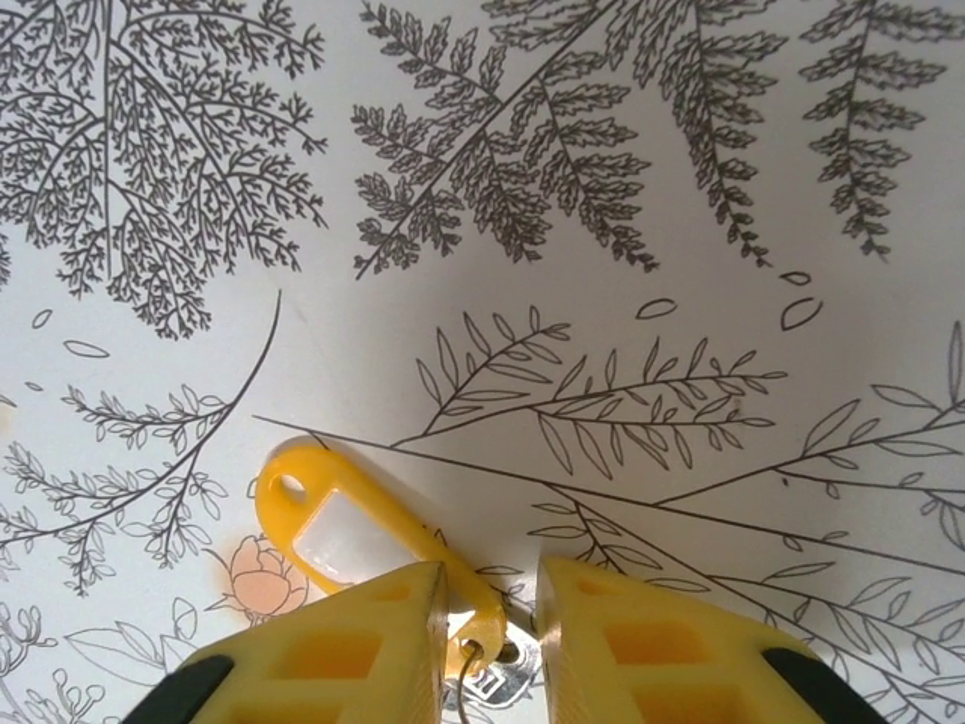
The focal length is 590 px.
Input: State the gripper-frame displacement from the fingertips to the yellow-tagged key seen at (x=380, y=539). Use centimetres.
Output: Left: 1.8 cm, then up: 0.5 cm, then forward: 0.5 cm
